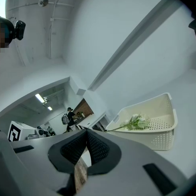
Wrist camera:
(1) Judge whether the surface at (x=112, y=92) lies more than 7ft away from the camera.
Solution: no
(2) Of the surface at (x=130, y=85) and the flowers seen at (x=135, y=122), is the latter farther from the camera?
Solution: no
(3) i need the depth for the surface at (x=54, y=74)
Give it in feet.
Solution: 4.5
(4) Work out how far the surface at (x=63, y=112) is from the camera's viewpoint. Give it in feet.
Solution: 17.1
